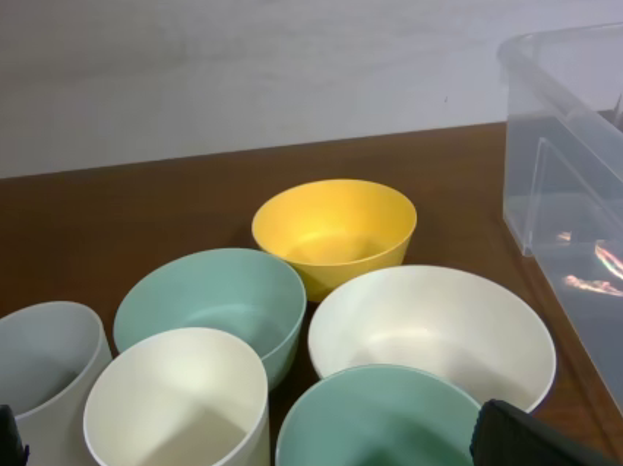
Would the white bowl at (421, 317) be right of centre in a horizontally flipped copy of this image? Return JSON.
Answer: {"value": "no"}
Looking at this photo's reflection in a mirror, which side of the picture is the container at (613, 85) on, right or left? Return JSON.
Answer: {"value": "left"}
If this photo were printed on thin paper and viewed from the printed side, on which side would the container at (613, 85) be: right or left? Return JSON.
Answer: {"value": "right"}
